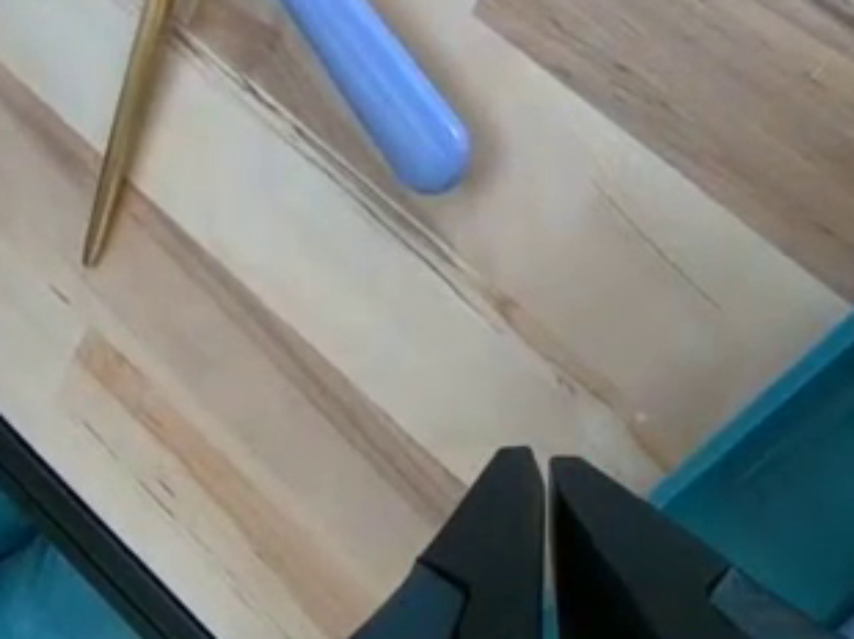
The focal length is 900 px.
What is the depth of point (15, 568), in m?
0.506
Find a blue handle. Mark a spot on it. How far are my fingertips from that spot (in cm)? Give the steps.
Where the fingertips would meet: pixel (562, 486), depth ≈ 10.9 cm
Blue handle: pixel (409, 117), depth ≈ 18.4 cm
Forward = object depth - fingertip depth = 18.4 - 10.9 = 7.5 cm
Right of the fingertips ≈ -2.4 cm
Down from the fingertips ≈ -6.3 cm
Total distance = √(forward² + right² + down²) = √(7.5² + (-2.4)² + (-6.3)²) = 10.1 cm
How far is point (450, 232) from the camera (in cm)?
20.0
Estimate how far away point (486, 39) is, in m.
0.188
